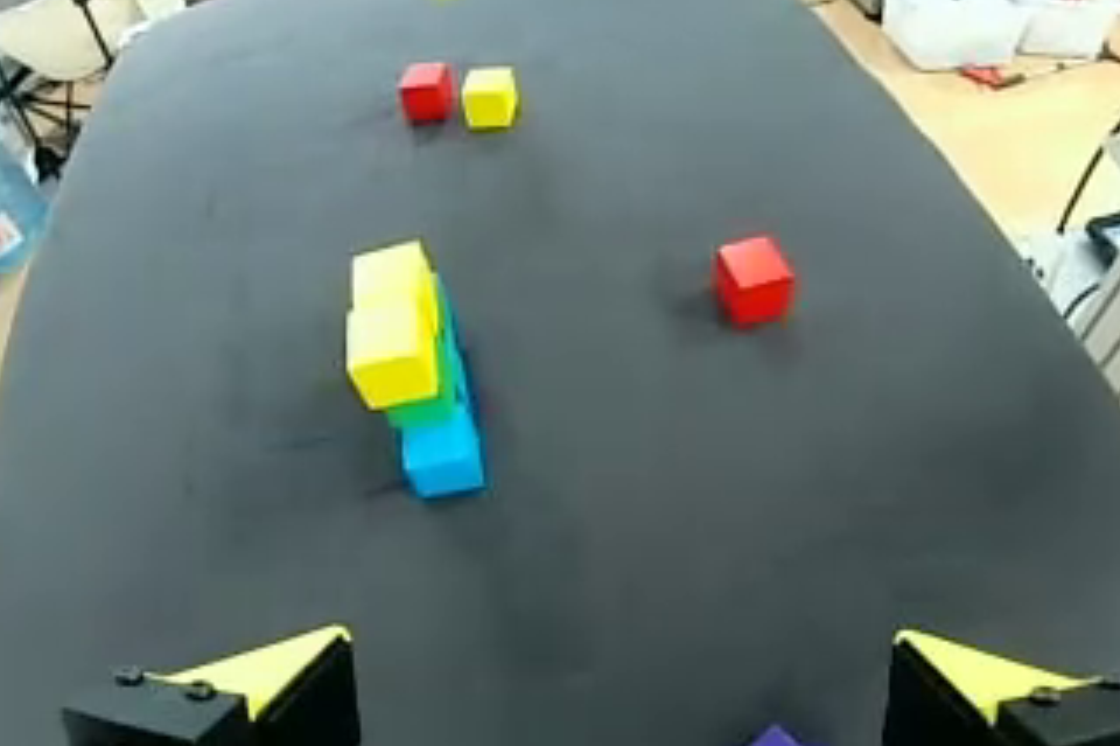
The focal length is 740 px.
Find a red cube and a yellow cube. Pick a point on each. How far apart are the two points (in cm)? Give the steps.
Red cube: at (750, 267), depth: about 36.7 cm
Yellow cube: at (386, 337), depth: about 27.8 cm
Gap in the image plane: about 16.2 cm
Depth gap = 36.7 - 27.8 = 8.9 cm
Total distance = sqrt(gap in the image plane^2 + depth gap^2) = sqrt(16.2^2 + 8.9^2) = 18.5 cm
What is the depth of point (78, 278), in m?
0.439
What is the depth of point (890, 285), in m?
0.396
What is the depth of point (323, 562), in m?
0.319
